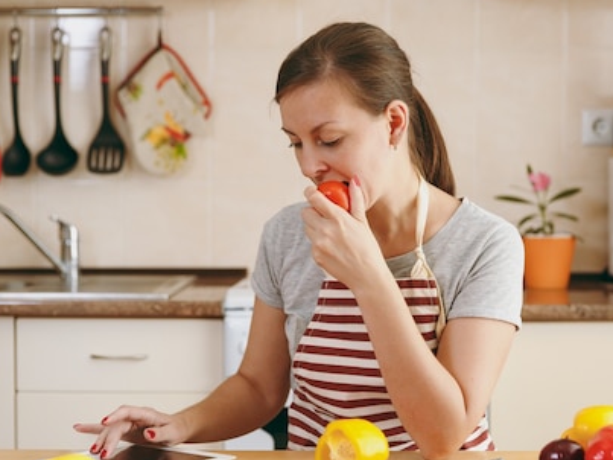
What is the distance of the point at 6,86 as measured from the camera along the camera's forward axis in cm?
331

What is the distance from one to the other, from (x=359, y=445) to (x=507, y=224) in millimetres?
618

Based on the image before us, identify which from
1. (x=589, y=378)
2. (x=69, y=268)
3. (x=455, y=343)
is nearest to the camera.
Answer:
(x=455, y=343)

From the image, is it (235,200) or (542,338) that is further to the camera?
(235,200)

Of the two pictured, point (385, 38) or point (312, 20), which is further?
point (312, 20)

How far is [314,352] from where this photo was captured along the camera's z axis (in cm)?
176

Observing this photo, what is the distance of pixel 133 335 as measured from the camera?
271 centimetres

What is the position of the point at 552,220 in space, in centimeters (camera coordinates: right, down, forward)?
(66, -3, 325)

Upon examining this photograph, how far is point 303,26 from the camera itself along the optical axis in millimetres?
3246

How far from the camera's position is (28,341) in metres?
2.72

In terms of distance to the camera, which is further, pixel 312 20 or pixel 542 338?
pixel 312 20

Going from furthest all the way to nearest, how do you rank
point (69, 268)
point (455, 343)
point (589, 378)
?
point (69, 268) > point (589, 378) > point (455, 343)

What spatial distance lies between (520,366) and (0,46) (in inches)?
64.6

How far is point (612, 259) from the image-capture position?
317cm

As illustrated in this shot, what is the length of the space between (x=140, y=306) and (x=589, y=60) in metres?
1.39

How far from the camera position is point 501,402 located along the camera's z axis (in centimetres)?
268

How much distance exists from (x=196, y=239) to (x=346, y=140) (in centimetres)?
173

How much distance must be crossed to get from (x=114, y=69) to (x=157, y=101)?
0.16 m

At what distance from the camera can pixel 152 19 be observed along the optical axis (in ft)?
10.7

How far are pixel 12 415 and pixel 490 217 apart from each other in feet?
4.54

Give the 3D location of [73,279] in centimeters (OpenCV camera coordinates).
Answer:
(-60, 13, 315)

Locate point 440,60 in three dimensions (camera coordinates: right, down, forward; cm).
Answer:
(36, -45, 325)

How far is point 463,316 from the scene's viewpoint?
1.62 m
